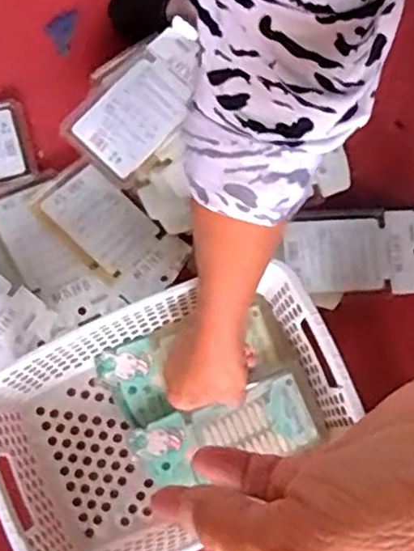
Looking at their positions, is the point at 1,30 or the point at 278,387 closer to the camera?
the point at 278,387

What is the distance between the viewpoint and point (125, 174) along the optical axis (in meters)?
0.61

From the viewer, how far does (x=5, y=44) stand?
0.69 metres

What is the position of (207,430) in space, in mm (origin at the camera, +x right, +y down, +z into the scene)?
(0, 144, 581)

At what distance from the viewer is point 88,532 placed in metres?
0.58

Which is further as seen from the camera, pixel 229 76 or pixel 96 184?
pixel 96 184

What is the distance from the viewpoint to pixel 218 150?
0.34m

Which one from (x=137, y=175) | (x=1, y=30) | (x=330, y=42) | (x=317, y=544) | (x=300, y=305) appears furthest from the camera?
(x=1, y=30)

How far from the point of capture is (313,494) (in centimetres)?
15.5

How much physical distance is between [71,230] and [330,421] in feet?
1.02

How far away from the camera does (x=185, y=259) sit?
2.062 feet

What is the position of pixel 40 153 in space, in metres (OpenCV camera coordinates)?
(-0.170, -0.125, 0.669)

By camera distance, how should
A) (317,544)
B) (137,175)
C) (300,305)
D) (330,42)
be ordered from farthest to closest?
(137,175) > (300,305) > (330,42) > (317,544)

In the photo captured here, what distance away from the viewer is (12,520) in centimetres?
49.9

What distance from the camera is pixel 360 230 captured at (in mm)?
629

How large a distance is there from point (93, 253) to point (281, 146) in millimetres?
335

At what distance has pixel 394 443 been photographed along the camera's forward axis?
0.16 meters

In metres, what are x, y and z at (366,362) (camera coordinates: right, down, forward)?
(0.161, 0.088, 0.631)

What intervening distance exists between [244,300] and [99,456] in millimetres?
260

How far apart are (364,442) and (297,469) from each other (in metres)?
0.06

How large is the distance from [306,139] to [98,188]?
0.35 metres

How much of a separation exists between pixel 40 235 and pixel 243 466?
462 mm

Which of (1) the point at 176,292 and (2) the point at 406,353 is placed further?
(2) the point at 406,353
